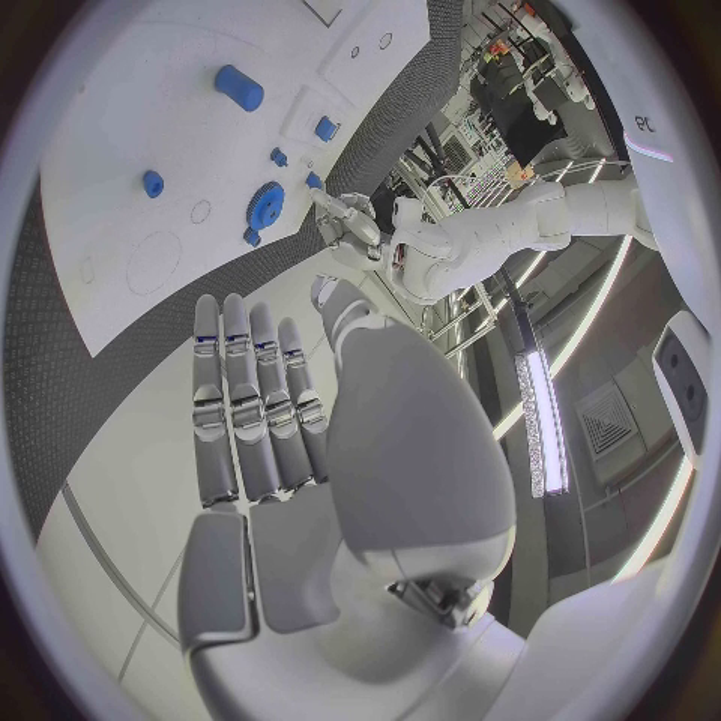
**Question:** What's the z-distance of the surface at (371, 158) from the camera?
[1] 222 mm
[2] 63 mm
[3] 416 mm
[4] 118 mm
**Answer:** [3]

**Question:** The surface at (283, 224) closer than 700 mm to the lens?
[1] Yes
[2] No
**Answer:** [1]

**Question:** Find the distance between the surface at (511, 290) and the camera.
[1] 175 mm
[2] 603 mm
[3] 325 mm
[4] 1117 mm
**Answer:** [2]

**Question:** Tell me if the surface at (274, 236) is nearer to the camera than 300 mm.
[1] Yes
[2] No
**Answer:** [2]

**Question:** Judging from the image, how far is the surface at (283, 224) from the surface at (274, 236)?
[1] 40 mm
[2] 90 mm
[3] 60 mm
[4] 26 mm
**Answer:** [4]

